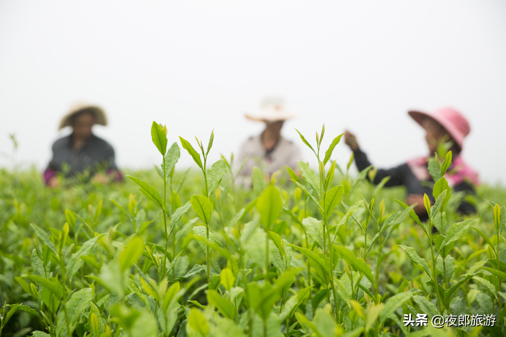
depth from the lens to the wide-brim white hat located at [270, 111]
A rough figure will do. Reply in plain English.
From the lens, the wide-brim white hat located at [270, 111] is about 2.4 m away.

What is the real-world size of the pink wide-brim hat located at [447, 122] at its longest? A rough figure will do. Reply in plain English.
Based on the photo, the length of the pink wide-brim hat located at [447, 122] is estimated at 0.3 m.

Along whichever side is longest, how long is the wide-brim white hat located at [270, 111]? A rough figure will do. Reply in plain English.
The object referred to as the wide-brim white hat located at [270, 111] is roughly 0.4 m long.

